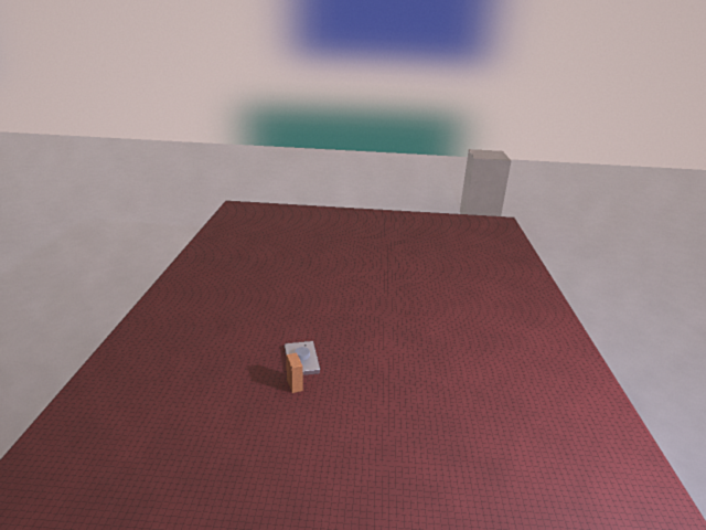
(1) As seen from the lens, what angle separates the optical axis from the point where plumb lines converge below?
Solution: 63°
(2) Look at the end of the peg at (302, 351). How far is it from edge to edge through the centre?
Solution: 2.6 cm
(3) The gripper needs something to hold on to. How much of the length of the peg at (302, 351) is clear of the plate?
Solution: 0.9 cm
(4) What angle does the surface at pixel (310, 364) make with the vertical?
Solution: 87°
